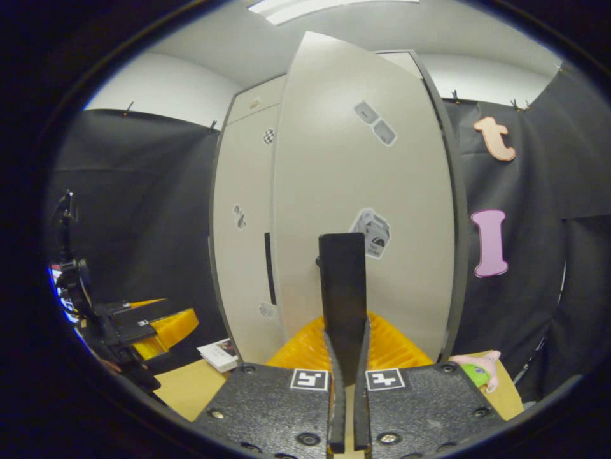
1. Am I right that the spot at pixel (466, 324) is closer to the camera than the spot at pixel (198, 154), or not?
yes
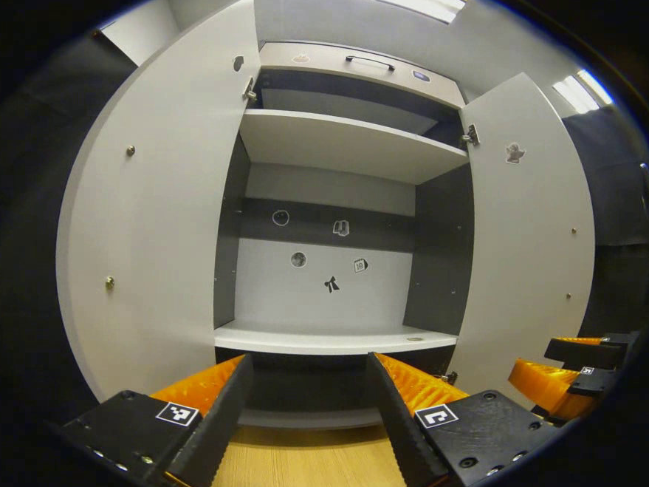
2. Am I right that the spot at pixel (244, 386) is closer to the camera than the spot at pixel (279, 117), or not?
yes
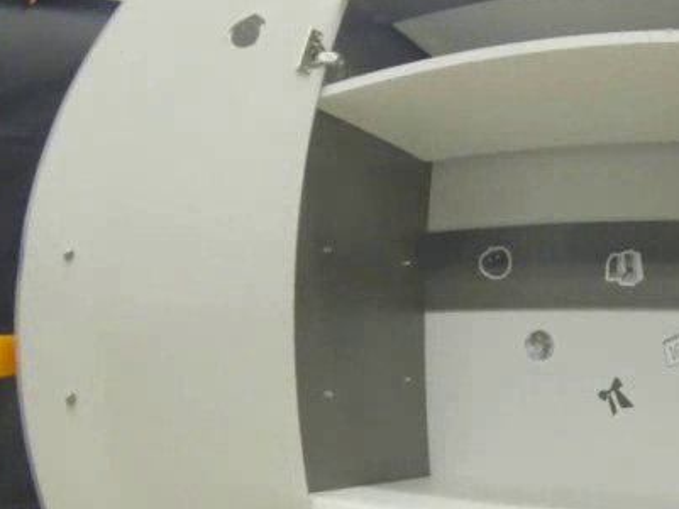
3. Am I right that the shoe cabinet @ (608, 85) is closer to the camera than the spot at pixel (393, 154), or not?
yes
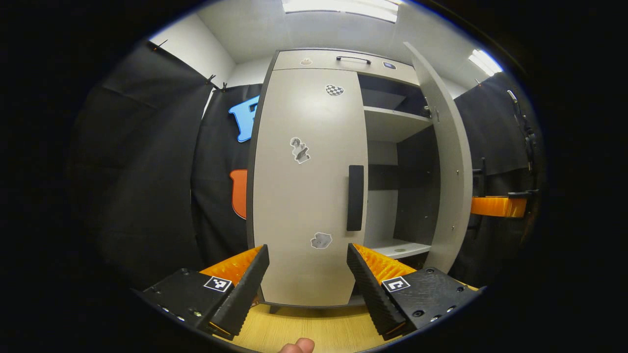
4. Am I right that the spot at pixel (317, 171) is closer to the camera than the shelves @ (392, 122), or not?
yes
